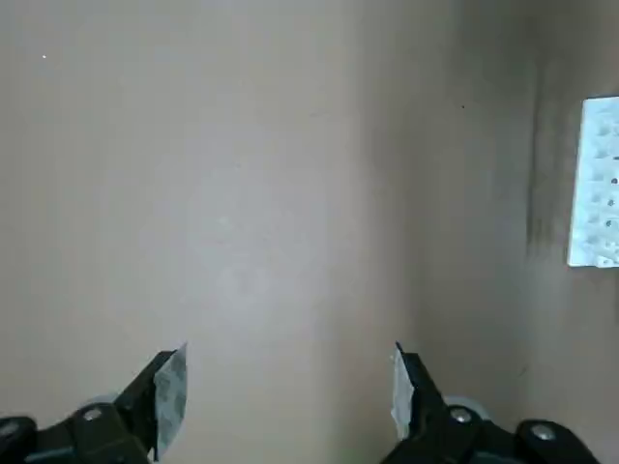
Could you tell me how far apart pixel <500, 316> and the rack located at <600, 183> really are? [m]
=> 0.219
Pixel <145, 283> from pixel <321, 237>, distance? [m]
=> 0.266
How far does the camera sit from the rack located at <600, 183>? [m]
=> 0.482
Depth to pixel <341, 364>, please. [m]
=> 0.566
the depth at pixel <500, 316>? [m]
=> 0.540
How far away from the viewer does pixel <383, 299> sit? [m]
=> 0.539
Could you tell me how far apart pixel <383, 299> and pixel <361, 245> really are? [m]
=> 0.087
